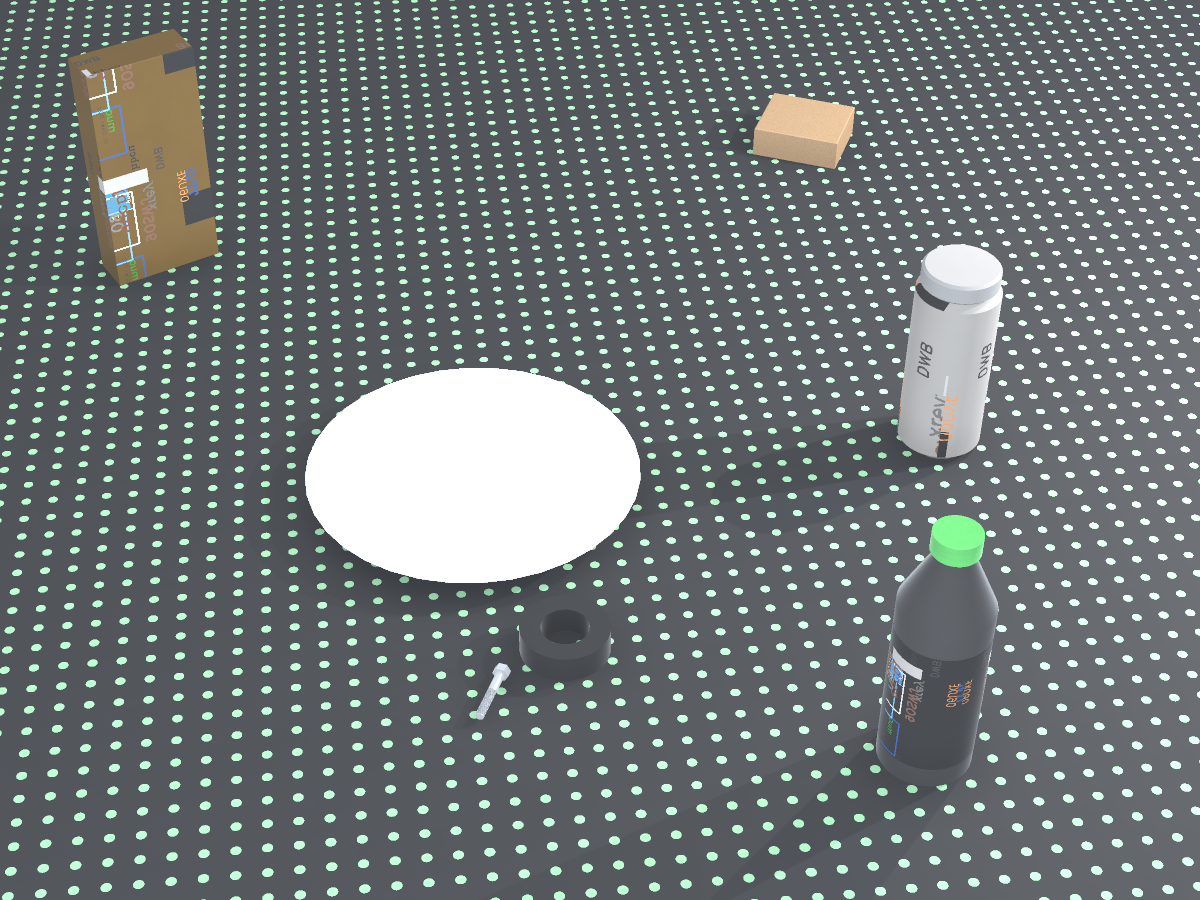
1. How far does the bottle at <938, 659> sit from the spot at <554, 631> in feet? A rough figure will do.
1
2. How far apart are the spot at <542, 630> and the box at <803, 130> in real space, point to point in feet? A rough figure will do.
2
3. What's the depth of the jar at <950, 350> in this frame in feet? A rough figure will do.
5
